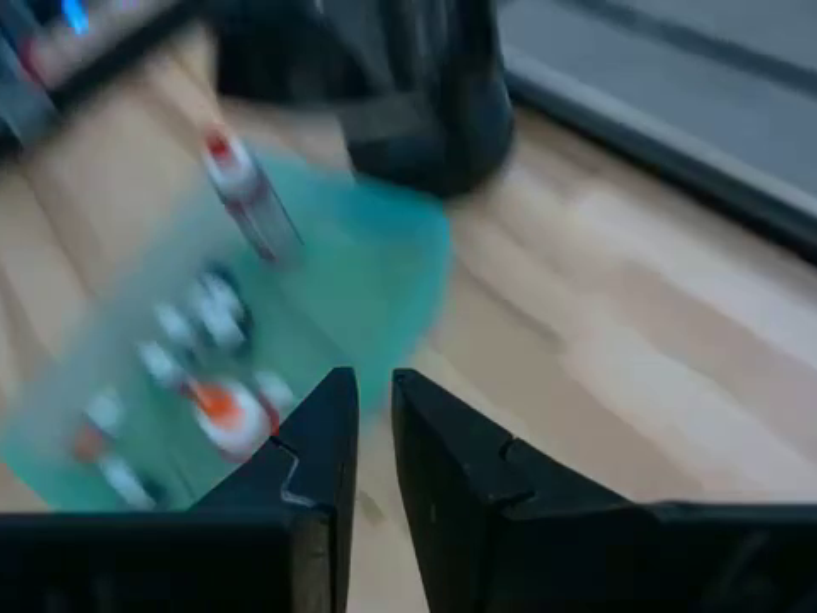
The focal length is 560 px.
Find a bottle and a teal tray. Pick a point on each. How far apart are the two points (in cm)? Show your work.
Bottle: at (237, 176), depth ≈ 34.9 cm
Teal tray: at (346, 305), depth ≈ 37.9 cm
Difference in the image plane ≈ 10.7 cm
Depth difference = 37.9 − 34.9 = 3.0 cm
Total distance = √(difference in the image plane² + depth difference²) = √(10.7² + 3.0²) = 11.1 cm
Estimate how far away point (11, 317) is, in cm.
46.0
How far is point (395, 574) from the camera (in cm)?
29.1
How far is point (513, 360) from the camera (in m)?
0.331
